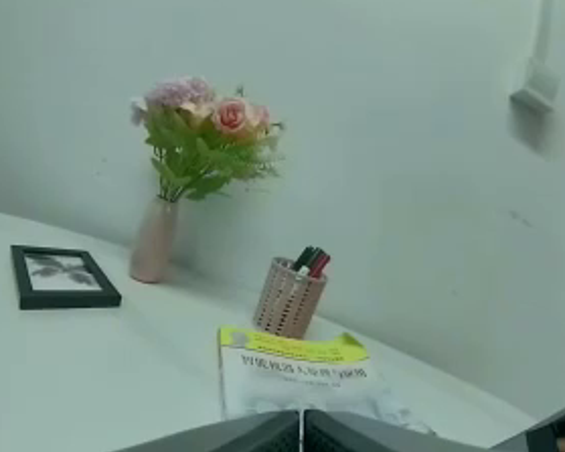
Question: Is the distance from the camera to point column 373, row 159 greater than the distance to point column 489, row 436? True or false?
Answer: True.

Question: What's the range from the camera to the book at column 298, row 365? Round it. Reply in plain English.
Answer: Maybe 32 centimeters.

Question: Estimate depth: point column 482, row 177. Round it. Reply in plain English.
Answer: The camera is 54 centimeters from point column 482, row 177.

